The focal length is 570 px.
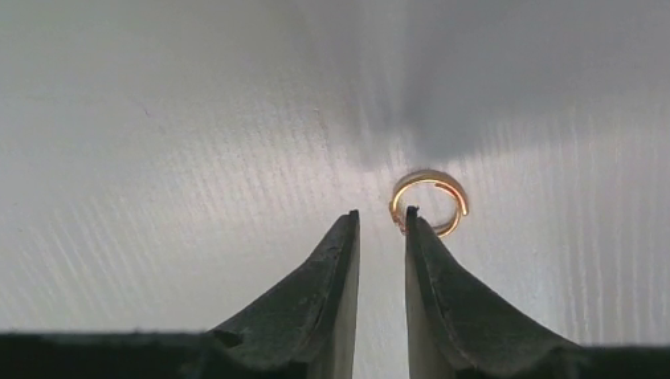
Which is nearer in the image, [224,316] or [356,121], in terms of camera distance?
[356,121]

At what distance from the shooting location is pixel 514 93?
0.477ft

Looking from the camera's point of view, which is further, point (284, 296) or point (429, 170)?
point (429, 170)

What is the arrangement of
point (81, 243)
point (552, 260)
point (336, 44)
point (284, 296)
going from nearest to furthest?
point (284, 296)
point (336, 44)
point (552, 260)
point (81, 243)

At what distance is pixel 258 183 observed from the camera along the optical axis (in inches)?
6.79

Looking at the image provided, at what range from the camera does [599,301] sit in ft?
0.58

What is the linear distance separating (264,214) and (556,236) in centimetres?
8.9

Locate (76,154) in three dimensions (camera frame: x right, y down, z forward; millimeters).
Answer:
(-77, -11, 177)

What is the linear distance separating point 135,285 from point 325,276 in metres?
0.12

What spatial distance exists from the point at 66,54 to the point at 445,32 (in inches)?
4.03

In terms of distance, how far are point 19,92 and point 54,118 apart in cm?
1.2

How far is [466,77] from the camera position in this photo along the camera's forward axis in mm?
145

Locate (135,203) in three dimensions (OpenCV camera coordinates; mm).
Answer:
(-61, 4, 183)

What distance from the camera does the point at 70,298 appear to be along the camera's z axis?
0.689 feet

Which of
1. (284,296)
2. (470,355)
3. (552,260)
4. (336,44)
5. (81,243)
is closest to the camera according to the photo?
(470,355)

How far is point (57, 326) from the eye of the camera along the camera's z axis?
21.9 cm

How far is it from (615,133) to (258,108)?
0.10 metres

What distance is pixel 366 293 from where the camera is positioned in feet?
0.62

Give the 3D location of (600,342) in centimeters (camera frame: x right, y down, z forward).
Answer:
(9.0, 5.2, 18.7)

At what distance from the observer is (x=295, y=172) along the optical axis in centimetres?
16.9

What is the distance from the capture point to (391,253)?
17.9 centimetres

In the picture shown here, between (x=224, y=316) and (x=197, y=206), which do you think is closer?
(x=197, y=206)

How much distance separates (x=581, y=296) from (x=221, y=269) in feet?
0.38
